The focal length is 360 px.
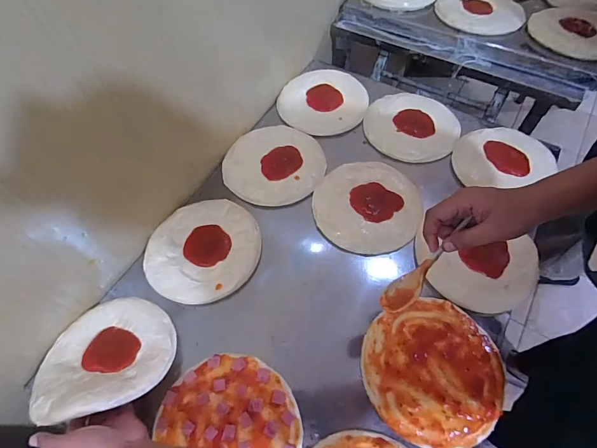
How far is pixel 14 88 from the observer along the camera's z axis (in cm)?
36.6

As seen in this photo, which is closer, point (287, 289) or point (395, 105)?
point (395, 105)

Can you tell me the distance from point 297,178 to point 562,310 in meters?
1.146

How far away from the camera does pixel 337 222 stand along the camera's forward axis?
649 millimetres

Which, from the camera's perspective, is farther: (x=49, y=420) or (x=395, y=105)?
(x=395, y=105)

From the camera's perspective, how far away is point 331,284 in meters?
1.152

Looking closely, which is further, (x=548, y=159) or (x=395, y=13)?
(x=395, y=13)

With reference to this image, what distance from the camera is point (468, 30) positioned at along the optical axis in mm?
825

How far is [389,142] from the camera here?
2.458 feet

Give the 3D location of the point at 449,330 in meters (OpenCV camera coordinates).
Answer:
(0.228, 0.161, 0.544)

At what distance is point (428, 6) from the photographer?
2.914 ft

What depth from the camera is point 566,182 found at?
15.00 inches

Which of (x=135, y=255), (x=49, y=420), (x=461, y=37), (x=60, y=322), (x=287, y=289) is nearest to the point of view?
(x=49, y=420)

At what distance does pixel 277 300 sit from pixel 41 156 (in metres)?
0.780

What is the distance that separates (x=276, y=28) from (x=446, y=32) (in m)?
0.412

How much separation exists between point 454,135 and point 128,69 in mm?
624

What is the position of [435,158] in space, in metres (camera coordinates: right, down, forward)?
(0.281, -0.134, 0.739)

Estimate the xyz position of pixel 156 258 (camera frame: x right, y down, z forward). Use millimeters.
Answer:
(-245, 60, 620)

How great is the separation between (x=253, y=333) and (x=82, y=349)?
550 mm

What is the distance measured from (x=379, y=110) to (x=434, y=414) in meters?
0.602

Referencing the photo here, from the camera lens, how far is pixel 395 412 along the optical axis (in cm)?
49.5

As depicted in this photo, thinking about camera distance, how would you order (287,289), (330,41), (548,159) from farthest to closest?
1. (287,289)
2. (330,41)
3. (548,159)

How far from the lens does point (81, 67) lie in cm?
41.6
